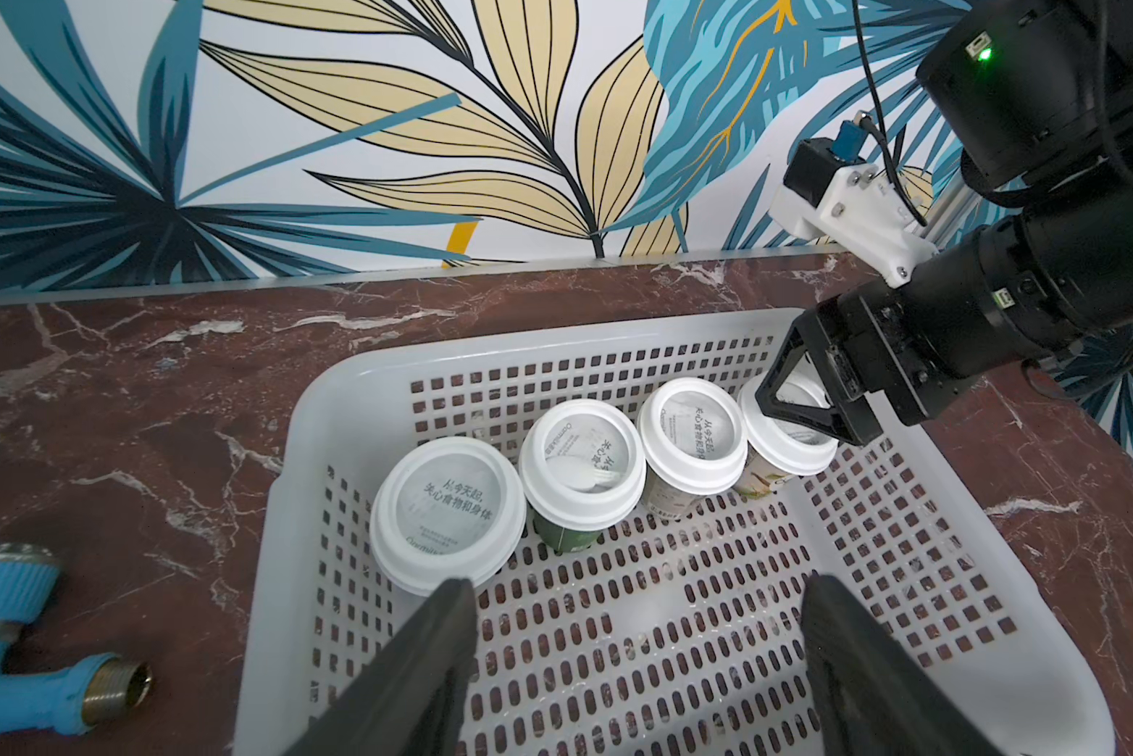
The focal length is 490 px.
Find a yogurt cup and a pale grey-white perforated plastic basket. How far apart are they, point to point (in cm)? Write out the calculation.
Yogurt cup: pixel (689, 417), depth ≈ 31.8 cm
Pale grey-white perforated plastic basket: pixel (640, 637), depth ≈ 29.2 cm
Difference in the image plane ≈ 12.3 cm
Depth difference = 31.8 - 29.2 = 2.6 cm
Distance = √(difference in the image plane² + depth difference²) = √(12.3² + 2.6²) = 12.6 cm
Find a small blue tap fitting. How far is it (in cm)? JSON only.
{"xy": [66, 694], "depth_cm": 20.8}
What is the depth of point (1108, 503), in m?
0.465
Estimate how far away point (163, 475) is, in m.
0.293
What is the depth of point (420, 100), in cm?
37.9
